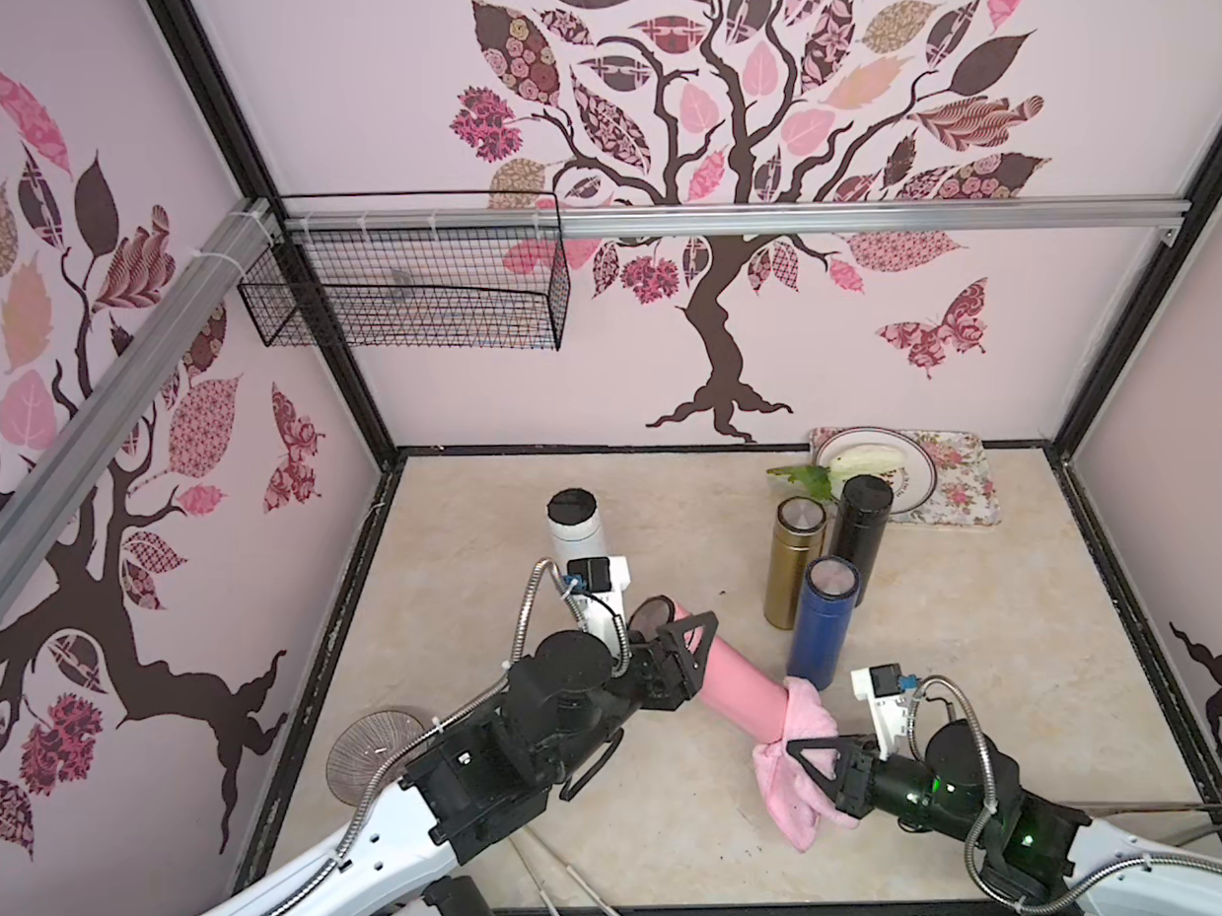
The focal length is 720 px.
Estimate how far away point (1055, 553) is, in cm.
109.9
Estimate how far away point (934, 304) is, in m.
1.090
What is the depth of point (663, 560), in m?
1.090
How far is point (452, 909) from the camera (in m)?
0.653
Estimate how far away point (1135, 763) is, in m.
0.896
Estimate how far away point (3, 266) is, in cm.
58.2
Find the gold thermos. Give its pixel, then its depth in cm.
(801, 525), 85.9 cm
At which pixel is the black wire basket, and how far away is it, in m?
(302, 288), 0.980 m
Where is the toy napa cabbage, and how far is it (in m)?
(848, 461), 1.155 m
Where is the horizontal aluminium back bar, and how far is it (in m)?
(295, 214), 0.931 m
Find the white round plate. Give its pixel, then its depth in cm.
(885, 453), 116.8 cm
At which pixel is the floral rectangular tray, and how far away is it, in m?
(966, 494), 1.175 m
